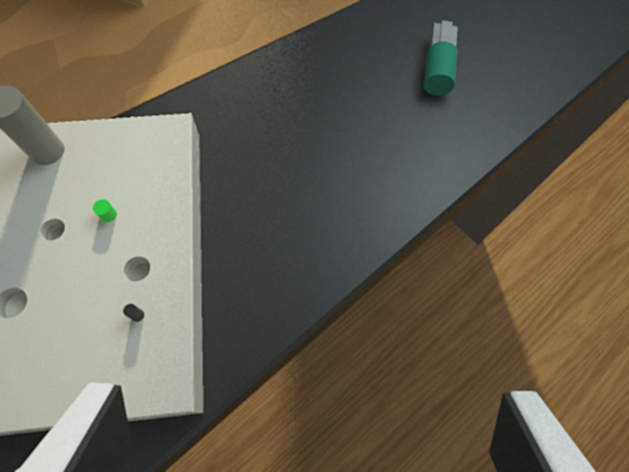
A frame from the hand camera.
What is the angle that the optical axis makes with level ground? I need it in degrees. 68
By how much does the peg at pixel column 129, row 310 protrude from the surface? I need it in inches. 0.3
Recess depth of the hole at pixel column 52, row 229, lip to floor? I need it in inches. 0.3
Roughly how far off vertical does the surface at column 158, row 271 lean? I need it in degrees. 90
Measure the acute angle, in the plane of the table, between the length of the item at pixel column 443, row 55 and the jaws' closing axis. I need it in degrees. 81
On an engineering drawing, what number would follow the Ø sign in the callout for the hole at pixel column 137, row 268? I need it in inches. 0.4
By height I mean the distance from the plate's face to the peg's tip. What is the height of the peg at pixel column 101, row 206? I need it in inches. 0.3
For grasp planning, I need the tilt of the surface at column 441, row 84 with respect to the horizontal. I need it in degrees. 90
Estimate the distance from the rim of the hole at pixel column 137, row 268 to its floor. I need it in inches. 0.3
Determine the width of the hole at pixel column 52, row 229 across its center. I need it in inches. 0.4
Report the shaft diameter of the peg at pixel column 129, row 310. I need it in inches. 0.2
